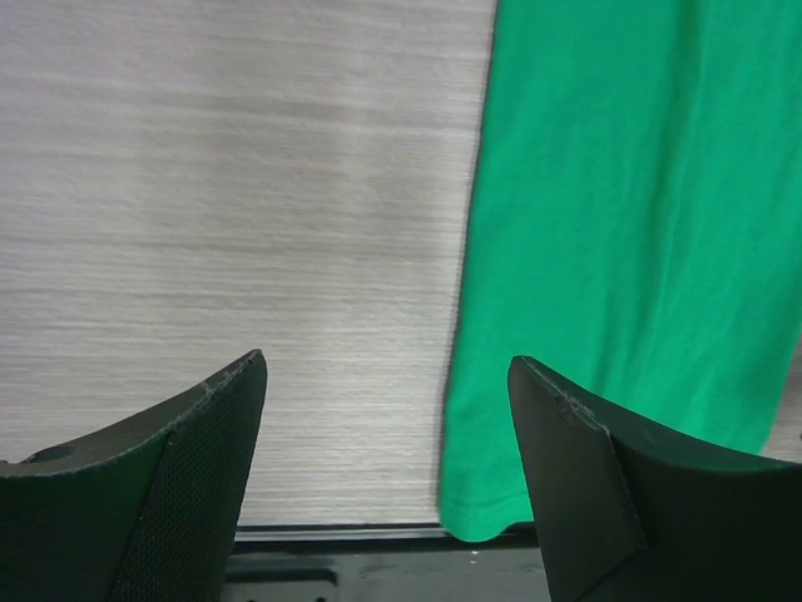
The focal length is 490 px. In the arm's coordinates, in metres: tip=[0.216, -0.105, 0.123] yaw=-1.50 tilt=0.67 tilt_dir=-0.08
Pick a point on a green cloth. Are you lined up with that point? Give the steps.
Green cloth: at (633, 260)
Spot straight below the gripper: (367, 294)
Error right in the image ~ 0.145 m
Error up in the image ~ 0.017 m
Image right, in the arm's axes = (cos(yaw), sin(yaw)) = (cos(-1.50), sin(-1.50)) = (0.071, -0.997)
Image up, in the arm's axes = (-sin(yaw), cos(yaw)) = (0.997, 0.071)
Move = error right * image right + error up * image up = 0.145 * (0.071, -0.997) + 0.017 * (0.997, 0.071) = (0.027, -0.143) m
Target = tip + move = (0.216, -0.105) + (0.027, -0.143) = (0.243, -0.248) m
Length of the move = sqrt(0.027**2 + (-0.143)**2) = 0.146 m
Lined up (within 0.02 m)? 0.146 >= 0.02, so no
